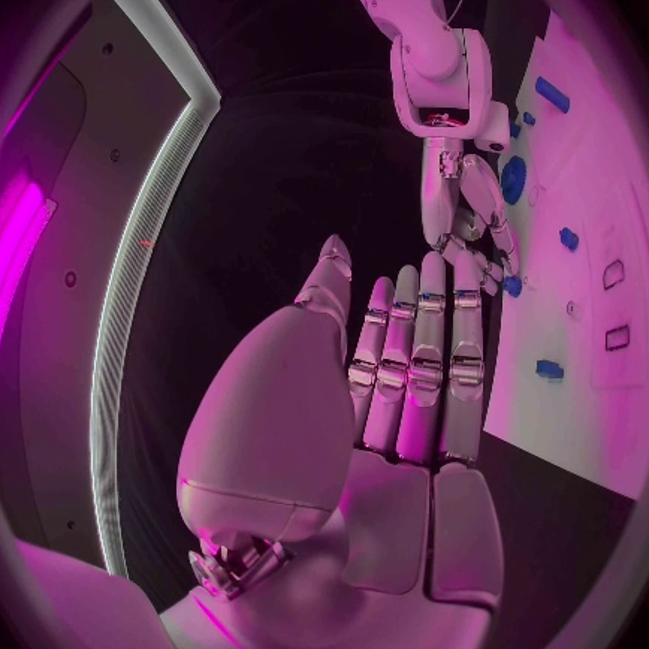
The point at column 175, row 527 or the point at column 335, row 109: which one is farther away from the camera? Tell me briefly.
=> The point at column 335, row 109 is further away.
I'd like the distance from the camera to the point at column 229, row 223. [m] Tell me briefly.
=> Roughly 0.803 m.
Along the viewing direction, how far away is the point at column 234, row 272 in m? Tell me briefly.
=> Somewhere near 0.739 m.
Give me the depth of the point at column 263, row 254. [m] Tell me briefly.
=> Maybe 0.721 m.
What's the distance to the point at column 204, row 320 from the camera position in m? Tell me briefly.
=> Roughly 0.728 m.
